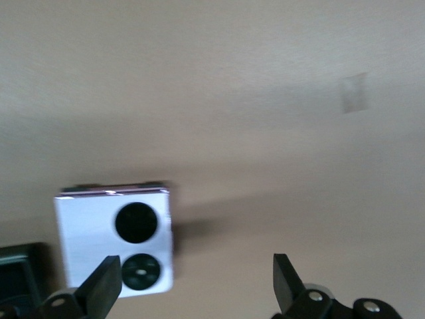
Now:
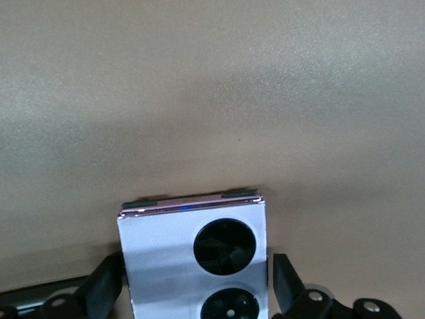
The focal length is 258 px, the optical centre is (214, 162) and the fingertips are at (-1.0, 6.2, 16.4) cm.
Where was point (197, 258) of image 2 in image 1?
[115, 230]
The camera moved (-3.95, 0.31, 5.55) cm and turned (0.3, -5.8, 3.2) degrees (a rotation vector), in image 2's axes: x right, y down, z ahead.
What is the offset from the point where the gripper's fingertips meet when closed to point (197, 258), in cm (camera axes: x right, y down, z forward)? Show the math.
Same point in image 1: (115, 230)
Lens distortion: small
Without the rotation = (115, 230) rotated by (-0.3, 5.8, -3.2) degrees = (148, 234)
Shift in x = 148 - 197 = -49 px
Pixels from centre = 148 - 214 = -66 px
Depth = (focal length × move right - pixels from centre × move ahead) / shift = (258 × (-3.95) - (-66) × 5.55) / (-49) = (-1019.1 - (-366.3)) / (-49) = -652.8 / (-49) = 13.3 cm
Right of the camera = (x - centre x) × depth / focal length = (197 - 214) × 13.3 / 258 = -0.9 cm
Down from the camera = (y - centre y) × depth / focal length = (258 - 162) × 13.3 / 258 = 4.9 cm
From the fingertips = (right, down, depth) - fingertips = (-0.9, 4.9, 13.3) - (-1.0, 6.2, 16.4) = (0.1, -1.3, -3.1) cm
Would the fingertips close on that exact spot? maybe
